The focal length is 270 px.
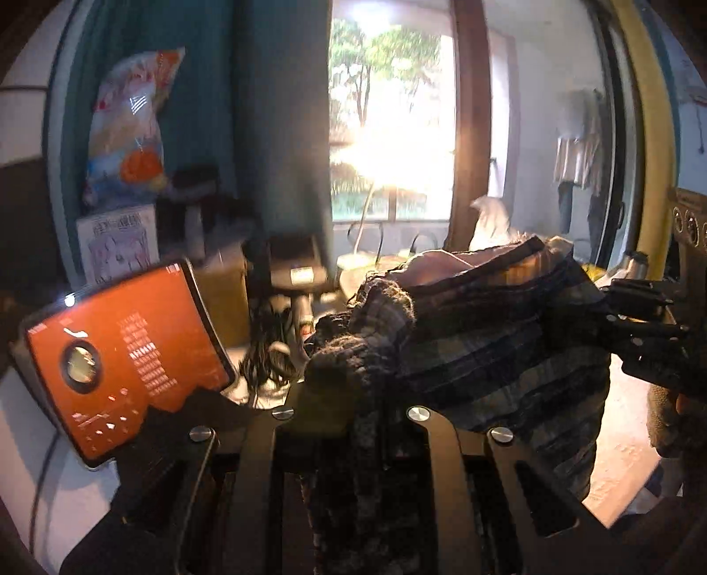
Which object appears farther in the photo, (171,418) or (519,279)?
(171,418)

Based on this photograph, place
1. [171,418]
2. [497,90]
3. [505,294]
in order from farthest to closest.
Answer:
[497,90] > [171,418] > [505,294]

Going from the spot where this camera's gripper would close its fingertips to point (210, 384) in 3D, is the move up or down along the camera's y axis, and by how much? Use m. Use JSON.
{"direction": "down", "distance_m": 0.077}

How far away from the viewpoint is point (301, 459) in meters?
0.067

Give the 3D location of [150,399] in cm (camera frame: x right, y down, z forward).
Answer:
(-22.1, 11.8, 22.1)

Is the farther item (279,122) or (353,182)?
(353,182)

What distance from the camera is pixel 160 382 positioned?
237mm

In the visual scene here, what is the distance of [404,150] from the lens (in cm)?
193.7

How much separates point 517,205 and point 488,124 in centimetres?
202.4

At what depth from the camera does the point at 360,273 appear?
49.4cm

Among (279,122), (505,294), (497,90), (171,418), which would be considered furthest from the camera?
(497,90)

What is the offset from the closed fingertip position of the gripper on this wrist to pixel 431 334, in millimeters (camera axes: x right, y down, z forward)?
(43, -13, 4)

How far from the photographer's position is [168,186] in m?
0.342

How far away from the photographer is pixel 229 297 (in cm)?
35.5

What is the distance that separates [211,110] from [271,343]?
0.403 m

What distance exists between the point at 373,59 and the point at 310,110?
7.788ft

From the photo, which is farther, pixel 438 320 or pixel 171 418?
pixel 171 418

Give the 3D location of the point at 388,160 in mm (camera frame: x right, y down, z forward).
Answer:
(306, -1042, 1953)

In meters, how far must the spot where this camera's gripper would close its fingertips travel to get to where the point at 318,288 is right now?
0.274

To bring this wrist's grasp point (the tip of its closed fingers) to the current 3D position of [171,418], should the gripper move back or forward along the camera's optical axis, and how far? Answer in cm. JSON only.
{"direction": "forward", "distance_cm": 8.4}

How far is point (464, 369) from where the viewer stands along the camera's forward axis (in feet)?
0.418

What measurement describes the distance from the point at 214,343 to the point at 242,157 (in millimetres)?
295

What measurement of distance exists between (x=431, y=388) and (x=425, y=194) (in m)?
2.333

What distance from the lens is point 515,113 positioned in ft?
5.386

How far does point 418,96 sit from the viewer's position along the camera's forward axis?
204.8cm

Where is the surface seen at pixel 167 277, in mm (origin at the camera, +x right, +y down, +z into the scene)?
(-214, -18, 266)

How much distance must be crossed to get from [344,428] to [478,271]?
106mm
